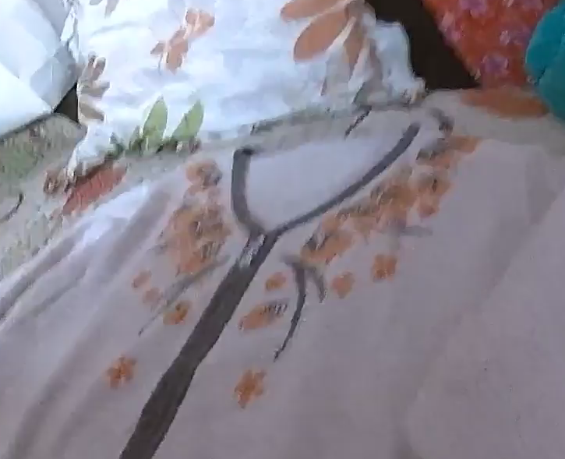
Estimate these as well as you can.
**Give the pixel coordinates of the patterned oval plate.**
not found

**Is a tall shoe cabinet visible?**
no

